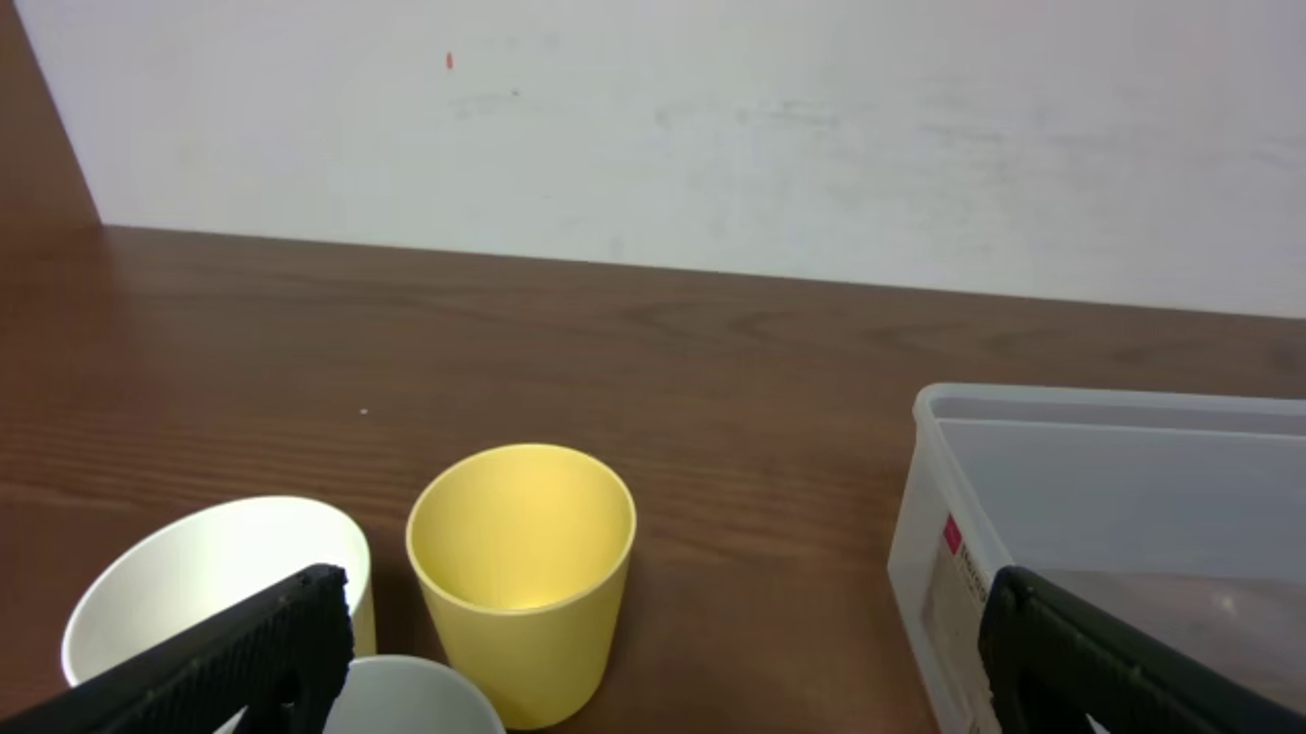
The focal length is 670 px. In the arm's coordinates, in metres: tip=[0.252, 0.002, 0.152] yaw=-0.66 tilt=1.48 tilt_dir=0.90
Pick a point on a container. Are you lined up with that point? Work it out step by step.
Container: pixel (1127, 490)
Spot straight below the gripper: below the picture
Error right in the picture ≈ 0.226 m
Error up in the picture ≈ 0.167 m
Picture right, in the arm's axes = (cos(yaw), sin(yaw)) = (cos(-0.66), sin(-0.66)) = (0.790, -0.613)
Picture up, in the arm's axes = (-sin(yaw), cos(yaw)) = (0.613, 0.790)
Move = error right × picture right + error up × picture up = 0.226 × (0.790, -0.613) + 0.167 × (0.613, 0.790) = (0.281, -0.007) m
Goal = tip + move = (0.252, 0.002) + (0.281, -0.007) = (0.533, -0.005) m
Length of the move = √(0.281² + (-0.007)²) = 0.281 m
Lined up (within 0.02 m)? 0.281 ≥ 0.02, so no
